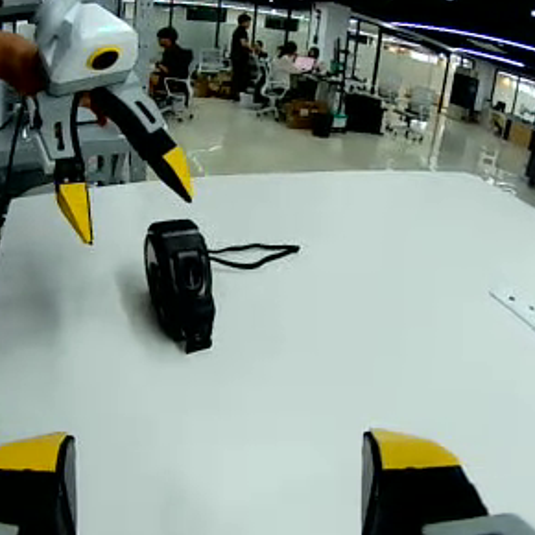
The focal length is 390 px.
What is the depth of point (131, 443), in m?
0.23
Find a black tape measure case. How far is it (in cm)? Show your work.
Location: (176, 249)
Edges: (171, 222), (190, 352)
Apparent span = √((190 − 171)² + (352 − 222)²) = 131 px
Physical span ≈ 10.9 cm
Distance = focal length × physical span / apparent span = 390 × 10.9 / 131 = 32.5 cm
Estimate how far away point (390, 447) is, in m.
0.09
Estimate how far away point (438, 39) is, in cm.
507.5
